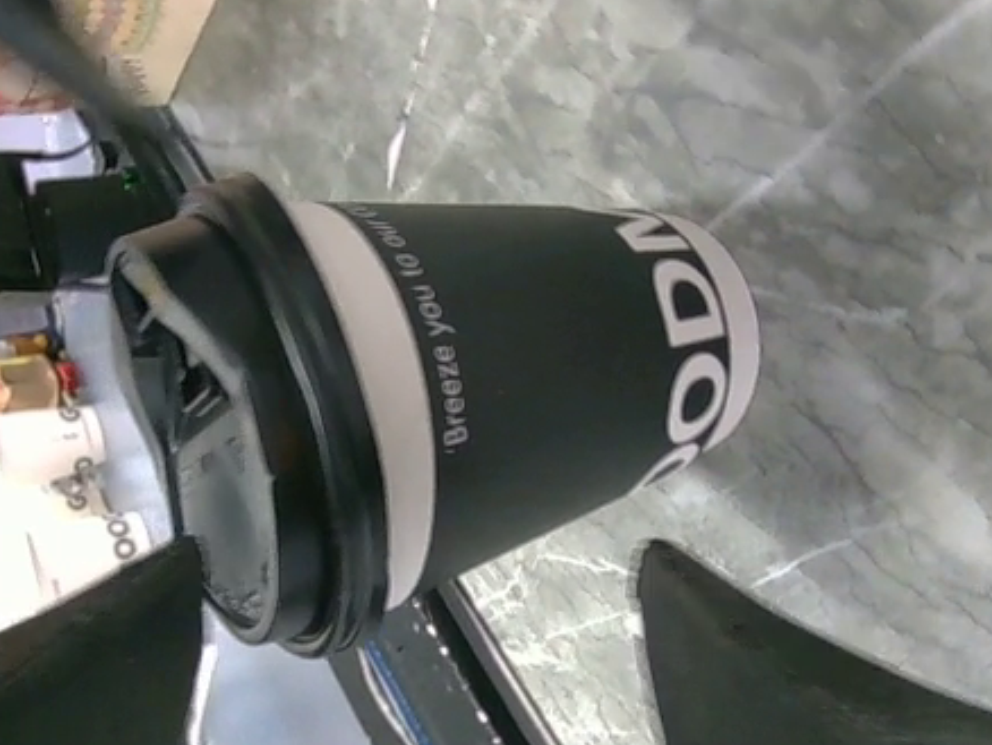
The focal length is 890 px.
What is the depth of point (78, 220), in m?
0.52
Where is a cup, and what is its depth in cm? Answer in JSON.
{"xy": [445, 379], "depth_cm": 14.2}
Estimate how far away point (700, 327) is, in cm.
17.9
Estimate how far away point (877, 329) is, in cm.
17.4
